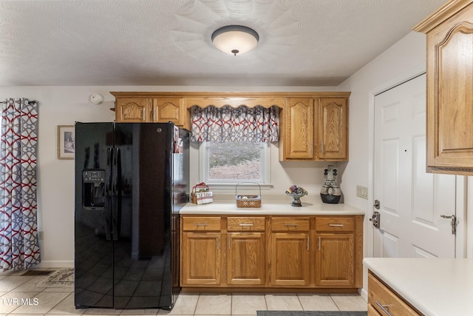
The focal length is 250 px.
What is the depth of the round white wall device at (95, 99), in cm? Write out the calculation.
Edge pixels: (89, 98), (103, 98)
True span ≈ 18.7 cm
Span in pixels = 103 - 89 = 14 px
Depth = focal length × true span / span in pixels = 250 × 18.7 / 14 = 333.9 cm
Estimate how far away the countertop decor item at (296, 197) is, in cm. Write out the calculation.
Edge pixels: (292, 185), (300, 206)
True span ≈ 26.1 cm
Span in pixels = √((300 - 292)² + (206 - 185)²) = 22 px
Depth = focal length × true span / span in pixels = 250 × 26.1 / 22 = 296.6 cm
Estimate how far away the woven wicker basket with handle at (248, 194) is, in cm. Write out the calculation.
Edge pixels: (235, 195), (261, 195)
True span ≈ 28.8 cm
Span in pixels = 261 - 235 = 26 px
Depth = focal length × true span / span in pixels = 250 × 28.8 / 26 = 276.9 cm
